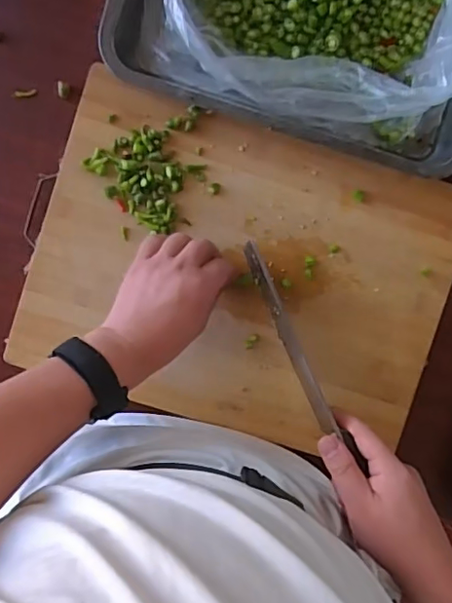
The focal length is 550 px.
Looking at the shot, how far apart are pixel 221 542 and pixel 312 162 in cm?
36.9

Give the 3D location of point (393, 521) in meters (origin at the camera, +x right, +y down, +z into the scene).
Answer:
(0.126, 0.166, 0.409)

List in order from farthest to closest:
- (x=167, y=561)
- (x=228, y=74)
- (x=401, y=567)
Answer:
1. (x=228, y=74)
2. (x=401, y=567)
3. (x=167, y=561)

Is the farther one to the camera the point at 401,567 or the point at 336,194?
the point at 336,194

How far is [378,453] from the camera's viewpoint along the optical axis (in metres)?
0.44

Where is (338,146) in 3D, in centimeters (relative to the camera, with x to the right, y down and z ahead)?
(10.7, -14.7, 52.6)

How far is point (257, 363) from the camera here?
541 millimetres

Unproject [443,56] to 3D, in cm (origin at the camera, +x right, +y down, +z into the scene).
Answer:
(19.7, -22.1, 50.3)

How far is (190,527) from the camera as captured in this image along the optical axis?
0.30m

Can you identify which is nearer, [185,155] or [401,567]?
[401,567]

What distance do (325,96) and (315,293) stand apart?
7.19 inches

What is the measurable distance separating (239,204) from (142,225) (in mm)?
95

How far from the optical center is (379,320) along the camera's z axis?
1.783 feet

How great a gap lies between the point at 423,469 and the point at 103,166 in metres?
0.46

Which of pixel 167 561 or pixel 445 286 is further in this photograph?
pixel 445 286

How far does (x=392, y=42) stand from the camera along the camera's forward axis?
1.785 ft

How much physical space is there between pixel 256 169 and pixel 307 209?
0.06 m

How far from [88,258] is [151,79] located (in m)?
0.17

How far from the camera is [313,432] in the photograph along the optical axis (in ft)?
1.75

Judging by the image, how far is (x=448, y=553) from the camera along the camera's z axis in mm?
404

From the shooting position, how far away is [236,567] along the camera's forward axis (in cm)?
28.2

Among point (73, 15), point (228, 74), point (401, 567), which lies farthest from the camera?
point (73, 15)

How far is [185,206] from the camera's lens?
53.1 centimetres
